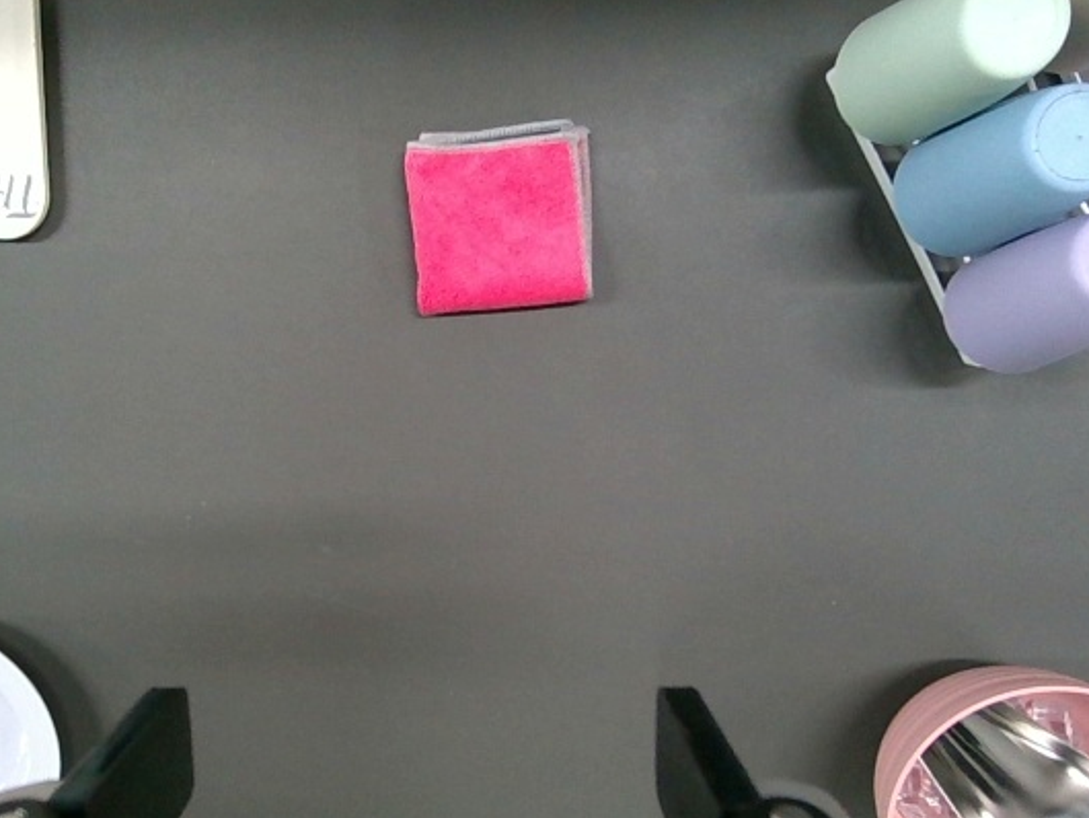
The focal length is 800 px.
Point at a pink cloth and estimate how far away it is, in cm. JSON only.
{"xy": [498, 206], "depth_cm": 53.8}
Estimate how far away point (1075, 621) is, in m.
0.569
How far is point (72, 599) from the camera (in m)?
0.645
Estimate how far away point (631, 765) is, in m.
0.622
